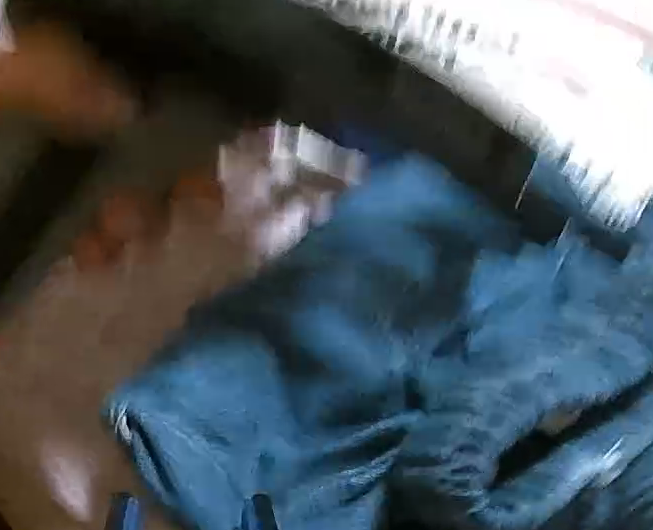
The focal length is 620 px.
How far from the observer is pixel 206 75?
0.12m

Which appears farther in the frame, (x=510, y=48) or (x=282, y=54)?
(x=510, y=48)

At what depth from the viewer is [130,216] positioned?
137 millimetres

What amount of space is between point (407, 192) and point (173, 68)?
0.344 ft

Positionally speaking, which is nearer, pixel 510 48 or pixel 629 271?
pixel 629 271

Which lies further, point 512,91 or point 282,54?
point 512,91

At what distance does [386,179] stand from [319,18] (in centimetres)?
9.3

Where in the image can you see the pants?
[476,405]

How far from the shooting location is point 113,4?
0.331ft

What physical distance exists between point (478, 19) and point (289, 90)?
0.34m

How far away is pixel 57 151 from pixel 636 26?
0.49m

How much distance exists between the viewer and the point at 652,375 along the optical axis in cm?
15.2

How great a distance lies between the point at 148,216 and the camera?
141 mm

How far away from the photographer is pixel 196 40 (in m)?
0.11

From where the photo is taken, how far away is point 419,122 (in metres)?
0.13

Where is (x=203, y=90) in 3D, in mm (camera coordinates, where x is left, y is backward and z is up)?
(23, -119, 36)

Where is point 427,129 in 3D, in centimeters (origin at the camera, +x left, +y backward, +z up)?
(-2.3, -13.2, 3.0)

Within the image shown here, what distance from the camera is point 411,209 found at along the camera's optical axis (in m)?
0.20
